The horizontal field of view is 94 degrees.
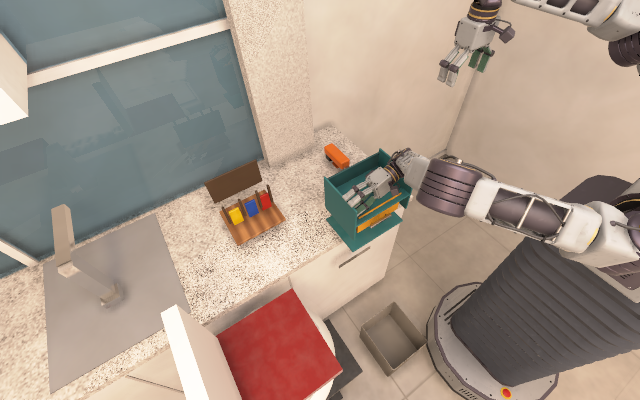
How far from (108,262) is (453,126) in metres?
2.519

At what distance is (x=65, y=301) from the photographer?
107.9cm

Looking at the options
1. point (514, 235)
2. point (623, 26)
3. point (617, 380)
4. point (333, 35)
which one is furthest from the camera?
point (514, 235)

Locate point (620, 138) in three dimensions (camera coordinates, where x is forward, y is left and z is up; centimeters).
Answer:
(160.0, -161.8, 33.1)

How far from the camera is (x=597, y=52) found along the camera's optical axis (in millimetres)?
1521

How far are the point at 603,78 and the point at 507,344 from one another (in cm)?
145.3

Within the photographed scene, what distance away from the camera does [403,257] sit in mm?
2094

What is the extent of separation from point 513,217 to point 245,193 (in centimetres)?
107.1

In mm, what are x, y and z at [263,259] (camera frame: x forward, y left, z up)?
(1154, 219, -231)

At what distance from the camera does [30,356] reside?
0.972 m

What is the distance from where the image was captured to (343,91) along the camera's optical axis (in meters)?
1.553

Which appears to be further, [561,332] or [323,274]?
[323,274]

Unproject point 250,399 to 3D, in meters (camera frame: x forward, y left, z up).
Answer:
(0.896, 0.210, -0.602)

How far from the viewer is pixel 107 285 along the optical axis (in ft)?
3.376

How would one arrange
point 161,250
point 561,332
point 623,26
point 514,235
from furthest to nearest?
1. point 514,235
2. point 161,250
3. point 561,332
4. point 623,26

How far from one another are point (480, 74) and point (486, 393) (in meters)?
1.956

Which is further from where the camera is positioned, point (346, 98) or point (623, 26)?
point (346, 98)

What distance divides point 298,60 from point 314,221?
64.7 centimetres

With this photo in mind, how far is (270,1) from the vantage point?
3.178 feet

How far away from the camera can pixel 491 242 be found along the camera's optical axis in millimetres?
2137

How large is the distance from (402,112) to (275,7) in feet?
3.934

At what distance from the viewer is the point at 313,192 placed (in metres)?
1.354

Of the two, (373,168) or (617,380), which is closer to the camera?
(373,168)
